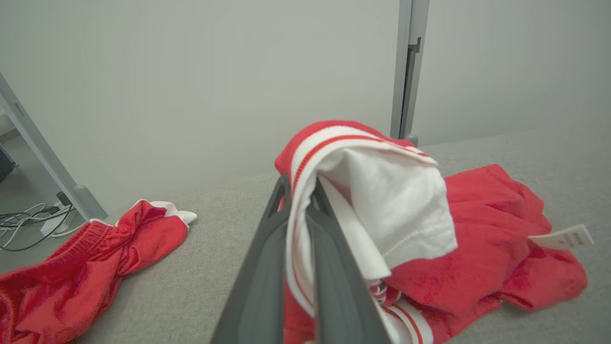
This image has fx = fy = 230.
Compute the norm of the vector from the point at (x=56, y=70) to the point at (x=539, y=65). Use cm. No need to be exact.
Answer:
124cm
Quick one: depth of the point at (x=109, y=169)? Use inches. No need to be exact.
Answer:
27in
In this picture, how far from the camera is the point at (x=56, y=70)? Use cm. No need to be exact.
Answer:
52cm
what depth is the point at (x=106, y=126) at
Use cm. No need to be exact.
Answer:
61cm
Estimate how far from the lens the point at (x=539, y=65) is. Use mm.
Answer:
604mm
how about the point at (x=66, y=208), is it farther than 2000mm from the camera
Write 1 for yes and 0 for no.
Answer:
0
